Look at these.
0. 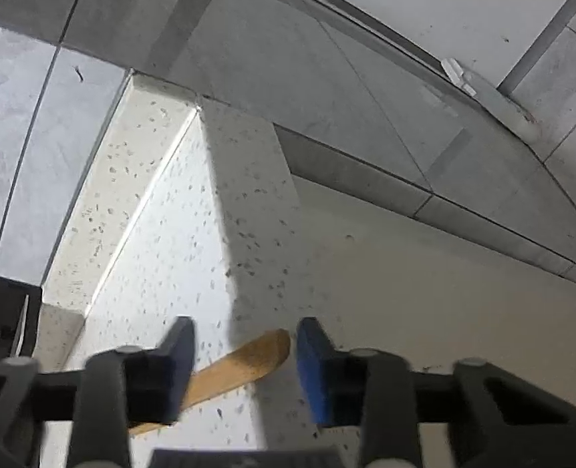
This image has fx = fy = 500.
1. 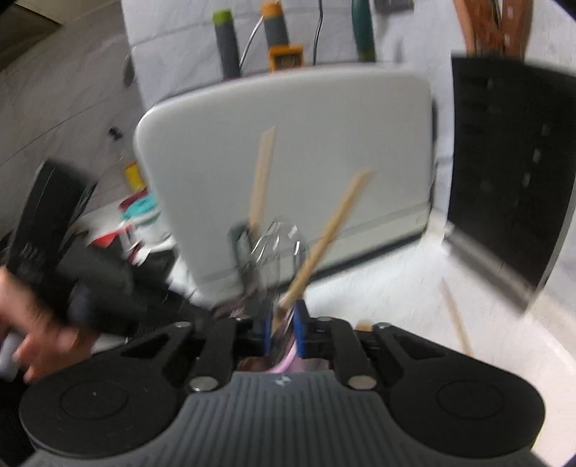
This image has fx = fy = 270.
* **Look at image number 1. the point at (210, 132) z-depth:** 9 inches.
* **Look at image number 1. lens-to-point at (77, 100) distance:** 23 inches.
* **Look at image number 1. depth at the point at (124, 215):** 21 inches.
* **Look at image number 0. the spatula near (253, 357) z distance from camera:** 6 inches.
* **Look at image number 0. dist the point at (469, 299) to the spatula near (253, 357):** 10 inches.
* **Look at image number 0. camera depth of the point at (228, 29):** 16 inches.
